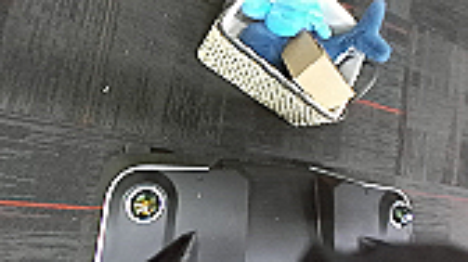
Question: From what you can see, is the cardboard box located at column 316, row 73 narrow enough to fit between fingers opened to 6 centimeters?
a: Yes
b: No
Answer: b

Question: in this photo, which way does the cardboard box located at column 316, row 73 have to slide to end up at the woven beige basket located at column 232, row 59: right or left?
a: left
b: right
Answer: a

